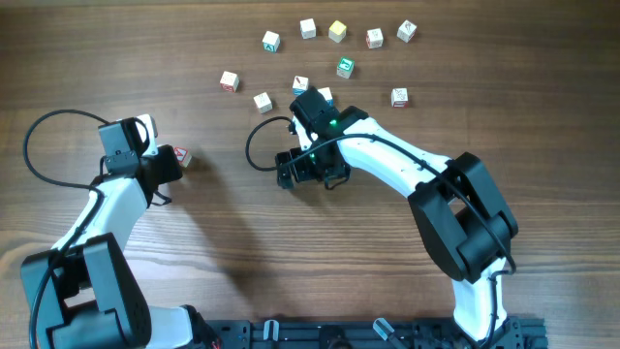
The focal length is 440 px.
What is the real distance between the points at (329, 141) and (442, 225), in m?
0.238
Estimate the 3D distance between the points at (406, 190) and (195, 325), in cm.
40.4
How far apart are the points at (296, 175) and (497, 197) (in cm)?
38.3
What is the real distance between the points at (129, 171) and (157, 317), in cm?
21.2
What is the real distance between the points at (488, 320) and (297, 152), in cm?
41.7
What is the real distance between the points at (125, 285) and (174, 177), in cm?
39.4
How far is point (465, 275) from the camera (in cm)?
50.3
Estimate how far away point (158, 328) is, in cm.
57.2
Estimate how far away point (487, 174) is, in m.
0.497
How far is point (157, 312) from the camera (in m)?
0.587
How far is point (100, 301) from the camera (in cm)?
43.8
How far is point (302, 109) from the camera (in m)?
0.739
